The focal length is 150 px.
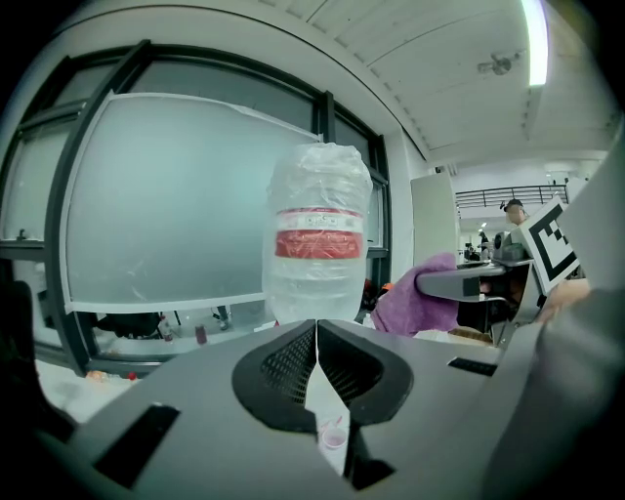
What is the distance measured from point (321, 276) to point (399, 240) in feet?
4.867

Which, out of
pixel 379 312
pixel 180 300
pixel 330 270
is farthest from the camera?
pixel 180 300

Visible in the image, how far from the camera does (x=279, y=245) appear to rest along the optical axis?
289 mm

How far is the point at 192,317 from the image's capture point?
79.1 cm

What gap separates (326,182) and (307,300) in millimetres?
224

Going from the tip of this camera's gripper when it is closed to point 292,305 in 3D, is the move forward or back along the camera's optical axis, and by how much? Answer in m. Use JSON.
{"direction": "forward", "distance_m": 0.161}

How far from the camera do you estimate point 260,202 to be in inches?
31.94

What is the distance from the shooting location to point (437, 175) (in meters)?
1.109

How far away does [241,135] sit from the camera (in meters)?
0.705

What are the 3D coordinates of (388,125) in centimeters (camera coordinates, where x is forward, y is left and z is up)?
(135.7, -89.9, 149.8)

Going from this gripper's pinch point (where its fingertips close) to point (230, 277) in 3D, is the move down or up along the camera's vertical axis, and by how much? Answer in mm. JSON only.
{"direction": "down", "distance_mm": 101}

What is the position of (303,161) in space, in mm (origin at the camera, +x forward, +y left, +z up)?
(255, 20, 166)

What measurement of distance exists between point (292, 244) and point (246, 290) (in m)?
0.651

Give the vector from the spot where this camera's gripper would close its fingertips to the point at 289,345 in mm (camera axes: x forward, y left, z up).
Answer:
(-37, 21, 0)

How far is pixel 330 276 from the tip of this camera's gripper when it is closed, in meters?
0.164

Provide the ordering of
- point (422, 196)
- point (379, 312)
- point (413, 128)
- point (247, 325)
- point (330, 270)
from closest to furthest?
point (379, 312) < point (330, 270) < point (247, 325) < point (422, 196) < point (413, 128)

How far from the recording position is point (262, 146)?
788mm

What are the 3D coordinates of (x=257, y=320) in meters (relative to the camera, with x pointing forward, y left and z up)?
(0.928, 0.391, -0.498)

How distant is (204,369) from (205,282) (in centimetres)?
79.5

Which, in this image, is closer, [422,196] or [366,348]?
[366,348]

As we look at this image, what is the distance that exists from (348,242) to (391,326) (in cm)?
16.8

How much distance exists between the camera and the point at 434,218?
1.165 meters

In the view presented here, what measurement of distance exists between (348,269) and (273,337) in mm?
230

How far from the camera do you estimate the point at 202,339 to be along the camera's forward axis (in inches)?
31.54

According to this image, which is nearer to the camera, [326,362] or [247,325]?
[326,362]

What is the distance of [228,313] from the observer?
32.84 inches

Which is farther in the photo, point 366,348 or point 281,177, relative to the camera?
point 281,177
